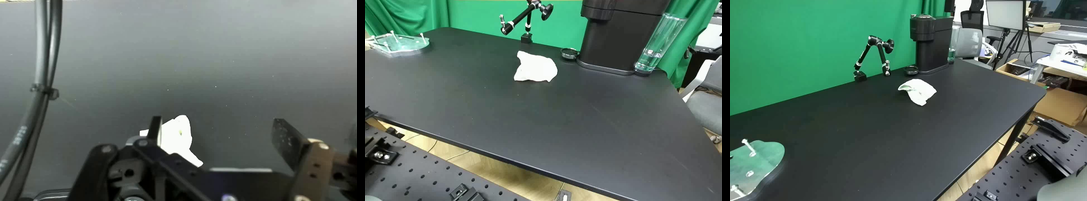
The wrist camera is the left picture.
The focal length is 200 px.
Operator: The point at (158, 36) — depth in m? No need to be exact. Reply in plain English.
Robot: Maybe 0.48 m.
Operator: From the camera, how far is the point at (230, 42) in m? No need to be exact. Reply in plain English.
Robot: 0.49 m or so.
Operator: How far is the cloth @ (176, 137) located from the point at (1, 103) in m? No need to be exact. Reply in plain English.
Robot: roughly 0.45 m
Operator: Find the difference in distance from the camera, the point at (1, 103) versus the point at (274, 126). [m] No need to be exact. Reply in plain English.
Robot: 0.37 m more distance.
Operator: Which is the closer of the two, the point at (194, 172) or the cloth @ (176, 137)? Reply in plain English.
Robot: It's the point at (194, 172).
